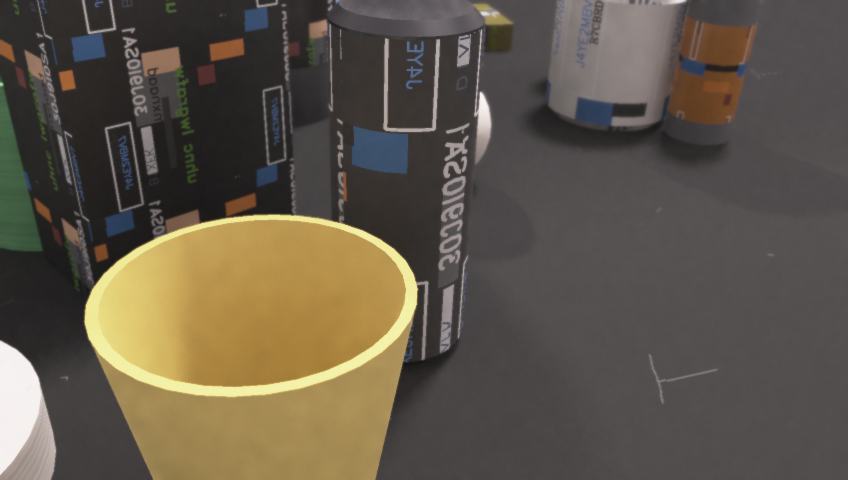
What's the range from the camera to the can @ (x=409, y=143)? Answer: I'd estimate 24.9 cm.
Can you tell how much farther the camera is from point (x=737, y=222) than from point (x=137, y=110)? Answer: Point (x=737, y=222) is 12.7 cm farther back.
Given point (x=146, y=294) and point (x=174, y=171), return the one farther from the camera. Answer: Point (x=174, y=171) is more distant.
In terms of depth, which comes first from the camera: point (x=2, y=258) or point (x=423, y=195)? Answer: Looks like point (x=423, y=195).
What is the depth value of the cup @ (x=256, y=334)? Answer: It's 24.5 cm away.
